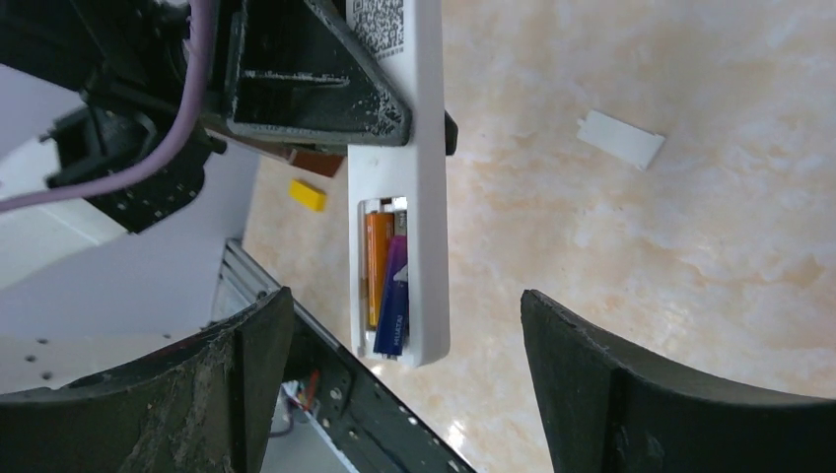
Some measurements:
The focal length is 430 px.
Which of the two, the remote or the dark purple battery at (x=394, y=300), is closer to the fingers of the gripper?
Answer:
dark purple battery
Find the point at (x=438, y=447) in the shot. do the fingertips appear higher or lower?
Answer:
higher
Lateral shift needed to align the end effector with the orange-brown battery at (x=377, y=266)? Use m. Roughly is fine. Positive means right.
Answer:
-0.01
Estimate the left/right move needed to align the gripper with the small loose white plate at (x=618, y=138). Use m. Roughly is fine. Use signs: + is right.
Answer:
0.16
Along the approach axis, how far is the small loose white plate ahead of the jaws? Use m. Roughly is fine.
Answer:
0.19
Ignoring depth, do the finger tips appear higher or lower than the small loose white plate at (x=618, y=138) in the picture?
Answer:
lower
